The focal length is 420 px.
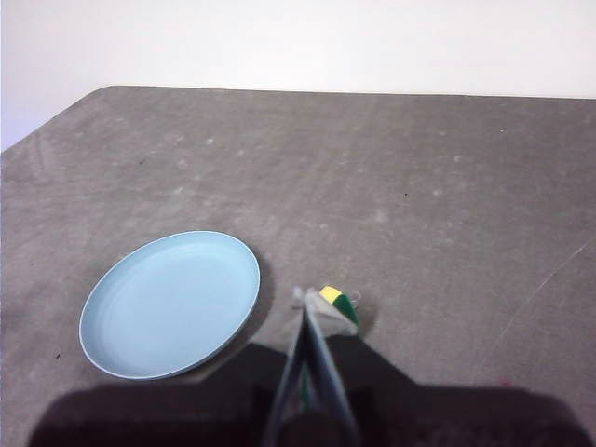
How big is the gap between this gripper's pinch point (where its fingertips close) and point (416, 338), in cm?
31.2

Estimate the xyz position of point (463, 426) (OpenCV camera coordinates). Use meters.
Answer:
(0.020, 0.026, 0.053)

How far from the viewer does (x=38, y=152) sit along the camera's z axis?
81.5cm

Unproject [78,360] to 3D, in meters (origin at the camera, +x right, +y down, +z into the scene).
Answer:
(-0.242, 0.148, 0.450)

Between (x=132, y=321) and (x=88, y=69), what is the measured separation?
0.767 meters

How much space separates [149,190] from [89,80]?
0.523 meters

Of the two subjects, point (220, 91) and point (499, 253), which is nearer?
point (499, 253)

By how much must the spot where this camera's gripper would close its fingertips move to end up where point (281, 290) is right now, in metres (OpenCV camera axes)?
(-0.027, 0.052, 0.348)

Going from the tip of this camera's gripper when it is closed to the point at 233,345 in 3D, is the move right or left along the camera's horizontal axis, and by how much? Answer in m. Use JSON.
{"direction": "left", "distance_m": 0.075}

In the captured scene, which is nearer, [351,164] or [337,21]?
[351,164]

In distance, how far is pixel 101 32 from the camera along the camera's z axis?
909 mm

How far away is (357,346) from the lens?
0.312 feet

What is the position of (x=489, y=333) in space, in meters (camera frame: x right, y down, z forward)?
(0.176, 0.107, 0.404)

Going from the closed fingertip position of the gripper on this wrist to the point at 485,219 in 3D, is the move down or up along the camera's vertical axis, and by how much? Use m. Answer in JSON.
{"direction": "up", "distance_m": 0.029}

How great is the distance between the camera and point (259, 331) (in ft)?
1.462

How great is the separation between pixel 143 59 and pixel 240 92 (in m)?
0.236

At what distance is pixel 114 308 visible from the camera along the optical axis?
47.9cm

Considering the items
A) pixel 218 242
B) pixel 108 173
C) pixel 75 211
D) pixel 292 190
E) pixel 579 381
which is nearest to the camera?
pixel 579 381

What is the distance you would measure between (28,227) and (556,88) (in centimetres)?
85.8

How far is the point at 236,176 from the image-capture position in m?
0.660

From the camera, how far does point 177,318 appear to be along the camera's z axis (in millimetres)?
464

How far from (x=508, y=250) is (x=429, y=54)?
1.317ft

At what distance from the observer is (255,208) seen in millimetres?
596

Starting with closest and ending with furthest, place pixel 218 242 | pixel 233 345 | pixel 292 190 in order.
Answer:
pixel 233 345
pixel 218 242
pixel 292 190

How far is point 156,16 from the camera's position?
844 millimetres

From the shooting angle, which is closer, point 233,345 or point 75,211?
point 233,345

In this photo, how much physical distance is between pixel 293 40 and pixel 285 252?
45.7 centimetres
